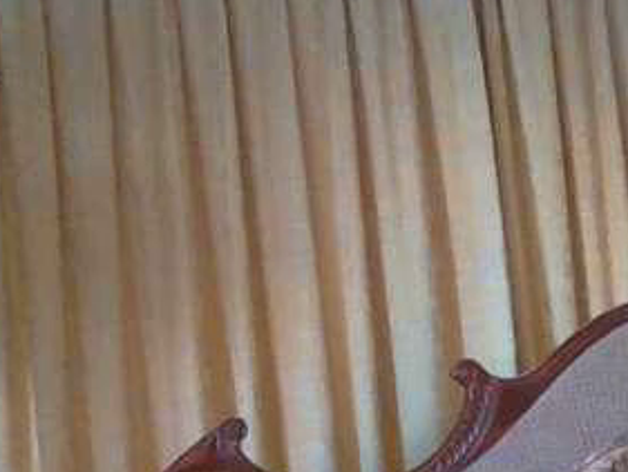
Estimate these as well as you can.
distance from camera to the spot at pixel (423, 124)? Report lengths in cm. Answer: Depth: 267.4 cm.
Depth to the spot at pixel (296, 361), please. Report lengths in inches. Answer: 100.8 in from the camera.
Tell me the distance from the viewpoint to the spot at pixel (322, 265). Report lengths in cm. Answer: Around 260.1 cm.
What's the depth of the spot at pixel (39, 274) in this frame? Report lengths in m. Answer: Somewhere near 2.562 m.
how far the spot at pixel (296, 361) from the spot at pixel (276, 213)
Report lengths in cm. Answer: Around 43.8 cm.
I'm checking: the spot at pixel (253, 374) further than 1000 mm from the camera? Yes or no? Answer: Yes
